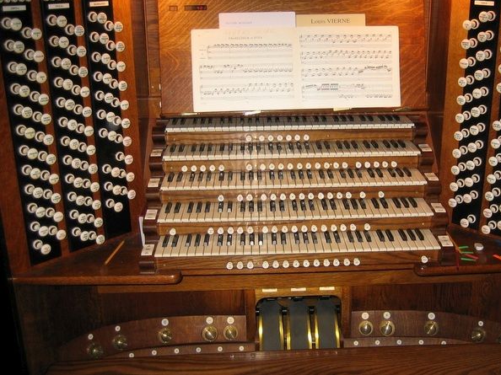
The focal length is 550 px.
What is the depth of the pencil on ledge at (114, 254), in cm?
280.0
